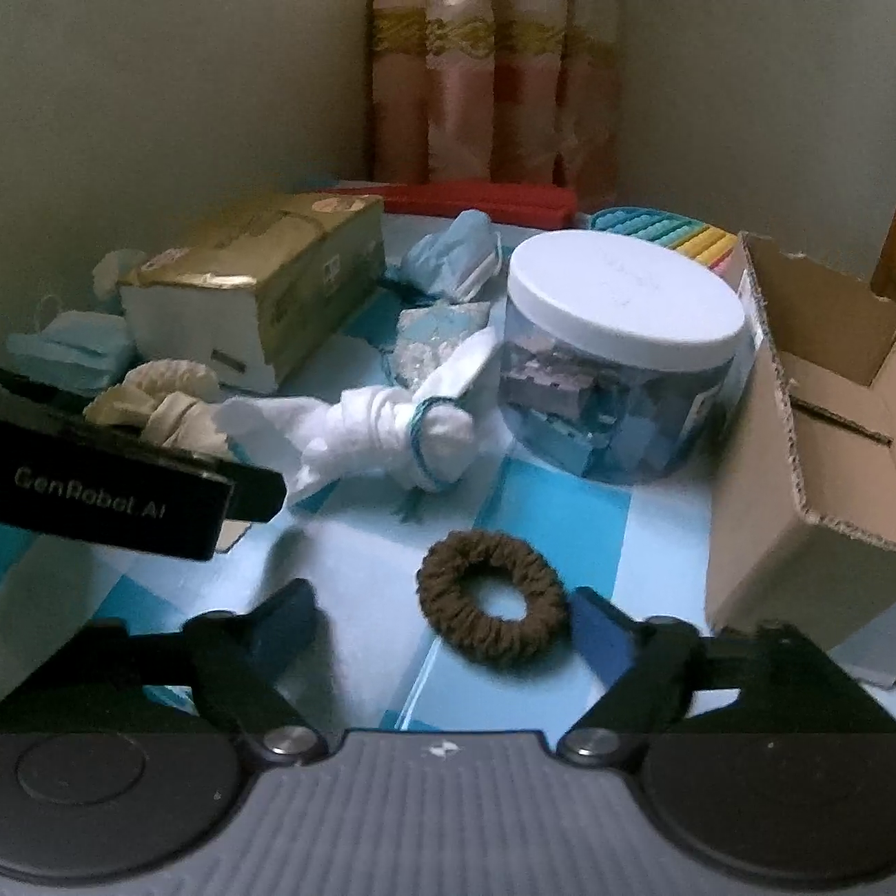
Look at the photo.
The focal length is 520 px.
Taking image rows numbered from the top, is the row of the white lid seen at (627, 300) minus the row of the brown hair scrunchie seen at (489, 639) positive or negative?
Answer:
negative
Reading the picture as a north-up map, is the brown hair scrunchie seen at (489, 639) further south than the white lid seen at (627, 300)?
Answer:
yes
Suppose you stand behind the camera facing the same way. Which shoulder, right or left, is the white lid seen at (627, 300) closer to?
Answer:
right
